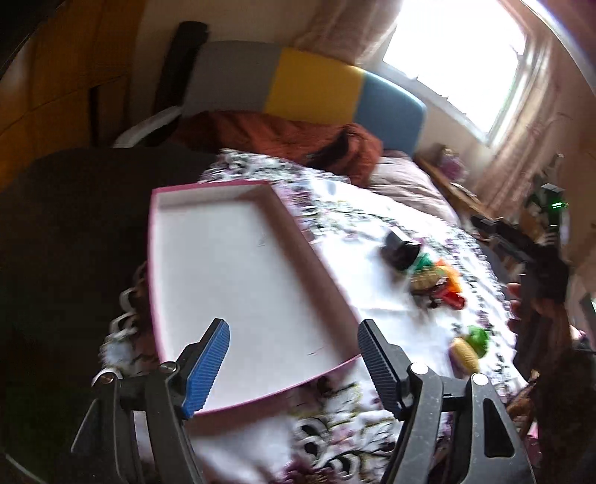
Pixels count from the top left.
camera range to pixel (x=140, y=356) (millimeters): 166
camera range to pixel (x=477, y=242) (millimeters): 629
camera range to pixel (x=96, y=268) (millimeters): 206
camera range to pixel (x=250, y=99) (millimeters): 775
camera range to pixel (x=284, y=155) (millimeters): 643
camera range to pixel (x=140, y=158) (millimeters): 389
